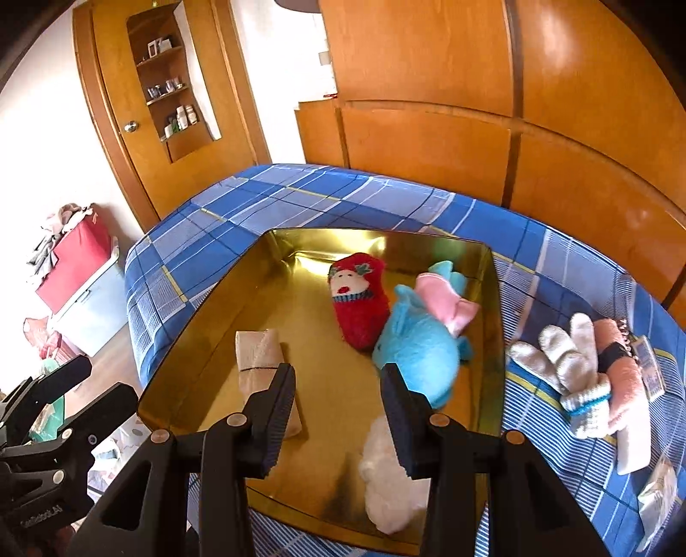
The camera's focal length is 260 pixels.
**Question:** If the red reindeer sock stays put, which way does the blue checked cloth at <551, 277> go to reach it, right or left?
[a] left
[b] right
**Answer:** a

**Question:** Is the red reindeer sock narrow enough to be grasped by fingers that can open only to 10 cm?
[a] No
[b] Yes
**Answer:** b

